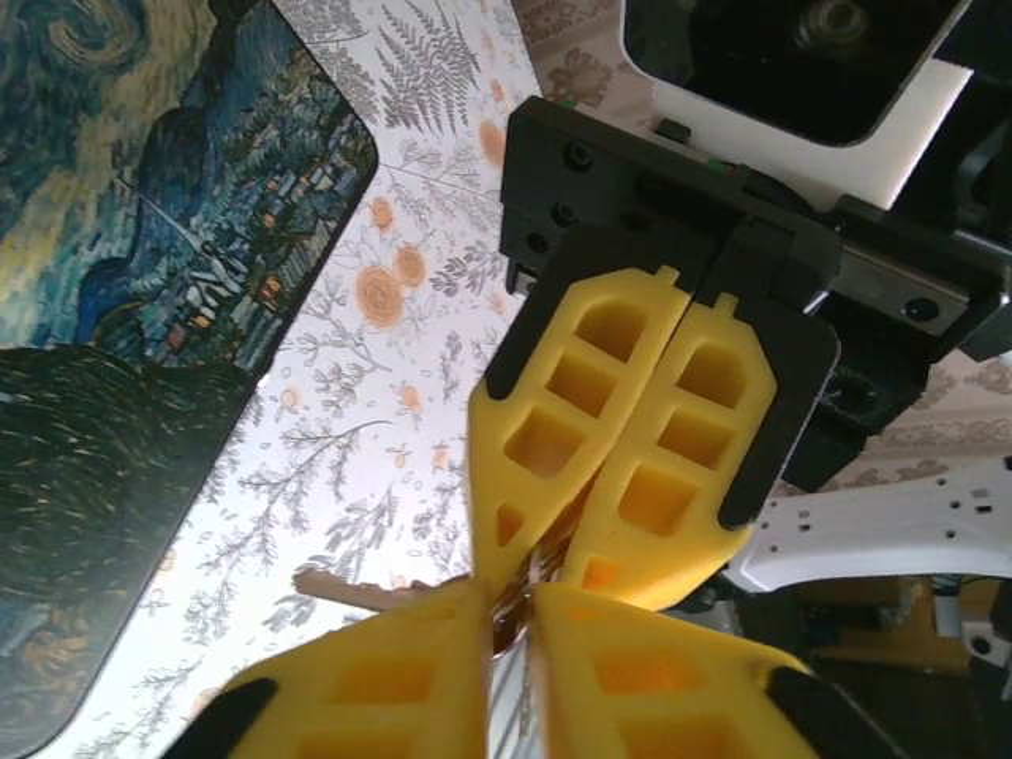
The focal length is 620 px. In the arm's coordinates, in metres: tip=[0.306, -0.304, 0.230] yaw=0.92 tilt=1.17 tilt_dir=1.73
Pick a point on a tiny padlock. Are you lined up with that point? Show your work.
Tiny padlock: pixel (509, 614)
Spot straight below the gripper: (504, 605)
Error right in the picture ≈ 0.003 m
Error up in the picture ≈ -0.002 m
Picture right, in the arm's axes = (cos(yaw), sin(yaw)) = (cos(0.92), sin(0.92)) = (0.606, 0.796)
Picture up, in the arm's axes = (-sin(yaw), cos(yaw)) = (-0.796, 0.606)
Move = error right × picture right + error up × picture up = 0.003 × (0.606, 0.796) + (-0.002) × (-0.796, 0.606) = (0.003, 0.001) m
Goal = tip + move = (0.306, -0.304) + (0.003, 0.001) = (0.309, -0.303) m
Distance to move = √(0.003² + 0.001²) = 0.003 m
Lined up (within 0.02 m)? 0.003 < 0.02, so yes
